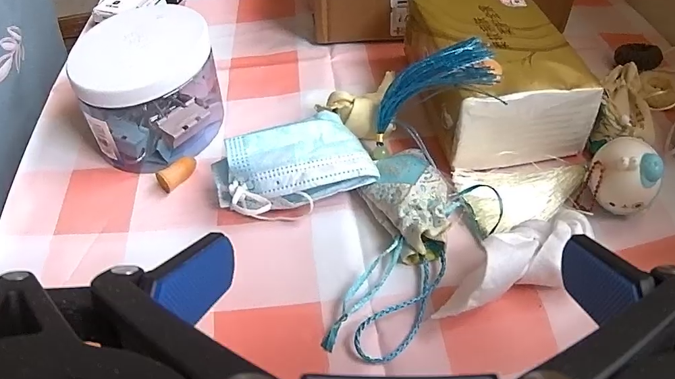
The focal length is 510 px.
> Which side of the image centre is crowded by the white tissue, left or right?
right
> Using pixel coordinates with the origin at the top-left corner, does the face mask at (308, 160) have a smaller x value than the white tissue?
yes
